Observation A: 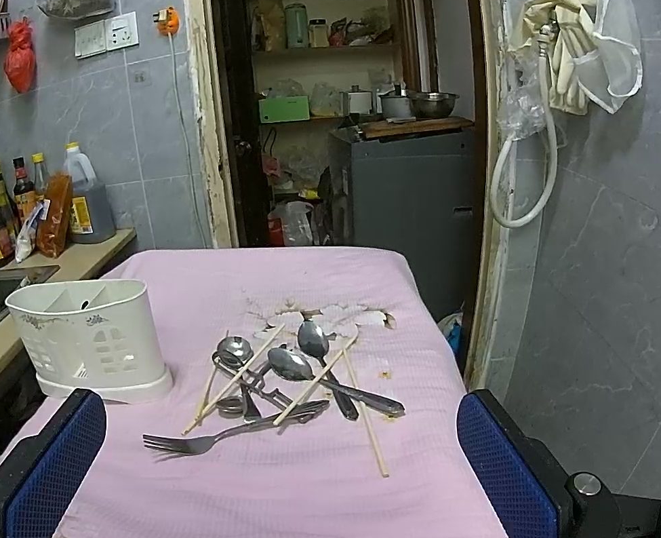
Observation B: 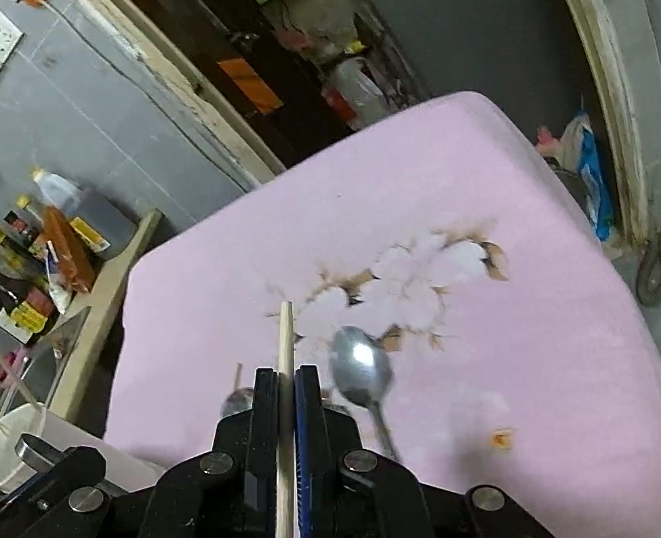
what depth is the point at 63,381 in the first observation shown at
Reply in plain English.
Depth: 39.8cm.
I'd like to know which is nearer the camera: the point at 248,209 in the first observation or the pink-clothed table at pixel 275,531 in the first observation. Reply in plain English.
The pink-clothed table at pixel 275,531 in the first observation, I think.
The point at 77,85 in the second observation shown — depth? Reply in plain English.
61.2cm or so.
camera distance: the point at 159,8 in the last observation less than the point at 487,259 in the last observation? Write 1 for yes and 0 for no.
0
